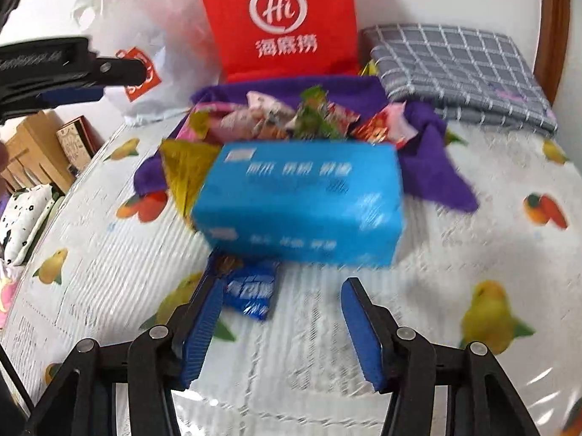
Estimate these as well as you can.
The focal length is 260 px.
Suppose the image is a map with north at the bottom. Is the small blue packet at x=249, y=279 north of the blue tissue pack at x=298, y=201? yes
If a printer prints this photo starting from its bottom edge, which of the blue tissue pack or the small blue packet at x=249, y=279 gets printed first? the small blue packet
